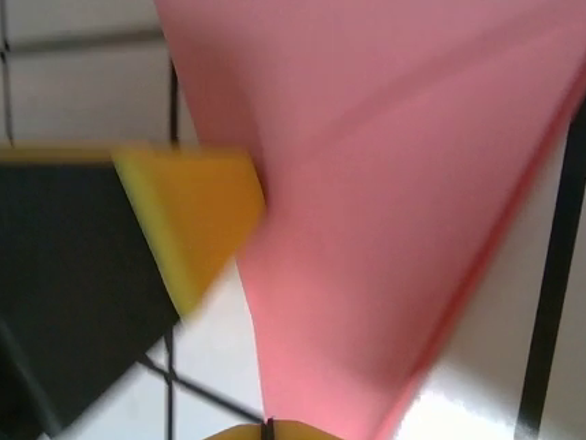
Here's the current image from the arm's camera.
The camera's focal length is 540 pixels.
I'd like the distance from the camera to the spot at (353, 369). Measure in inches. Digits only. 4.8
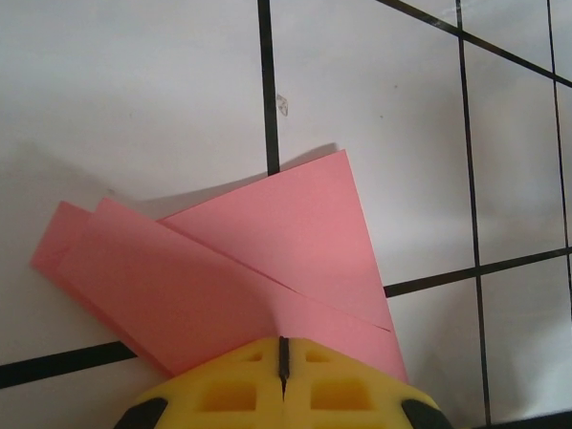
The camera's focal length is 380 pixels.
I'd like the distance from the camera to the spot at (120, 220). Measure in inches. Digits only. 3.0
